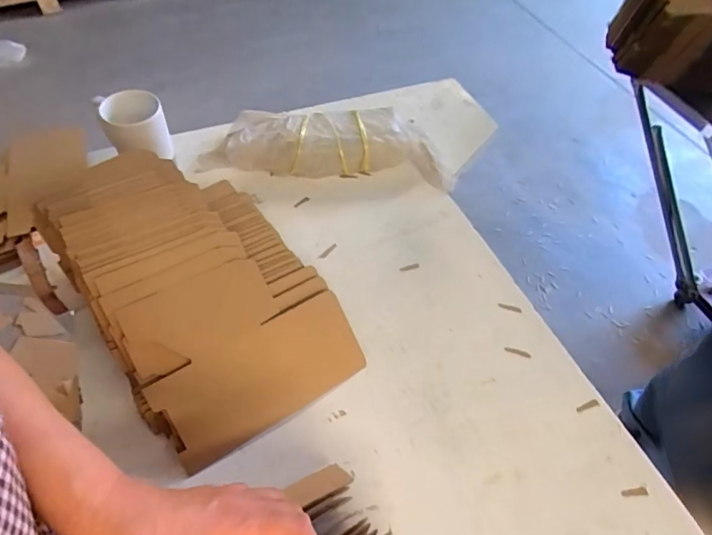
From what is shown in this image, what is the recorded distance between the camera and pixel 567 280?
1708 millimetres

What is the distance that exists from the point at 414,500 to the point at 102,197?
0.51 metres

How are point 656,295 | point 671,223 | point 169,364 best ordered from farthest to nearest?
point 656,295
point 671,223
point 169,364

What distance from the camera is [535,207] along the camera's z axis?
2.01 metres

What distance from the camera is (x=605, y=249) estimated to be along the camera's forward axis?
6.141 feet

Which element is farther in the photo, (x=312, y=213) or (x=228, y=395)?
(x=312, y=213)

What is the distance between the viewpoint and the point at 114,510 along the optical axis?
263 millimetres

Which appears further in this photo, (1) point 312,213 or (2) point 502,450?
(1) point 312,213

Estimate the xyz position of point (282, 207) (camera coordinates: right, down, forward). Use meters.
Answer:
(-0.124, -0.101, 0.752)

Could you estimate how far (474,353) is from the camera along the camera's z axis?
61.5cm

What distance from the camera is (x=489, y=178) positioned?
204.8 centimetres

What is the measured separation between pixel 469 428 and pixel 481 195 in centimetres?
159.4

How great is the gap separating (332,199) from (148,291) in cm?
36.4

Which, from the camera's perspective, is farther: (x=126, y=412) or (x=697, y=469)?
(x=697, y=469)

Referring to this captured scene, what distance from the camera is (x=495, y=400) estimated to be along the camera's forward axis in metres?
0.58

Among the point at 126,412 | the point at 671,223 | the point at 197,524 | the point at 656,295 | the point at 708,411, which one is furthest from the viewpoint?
the point at 656,295

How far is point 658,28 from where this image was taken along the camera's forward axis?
1098 mm

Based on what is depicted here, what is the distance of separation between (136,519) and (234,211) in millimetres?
435

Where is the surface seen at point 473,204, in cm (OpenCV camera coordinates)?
(51.7, -27.5, 195.3)

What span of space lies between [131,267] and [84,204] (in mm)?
103

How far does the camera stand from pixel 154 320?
498 mm

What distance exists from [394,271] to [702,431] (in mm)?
991

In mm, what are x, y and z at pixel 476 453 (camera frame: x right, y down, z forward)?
(147, 227, 540)
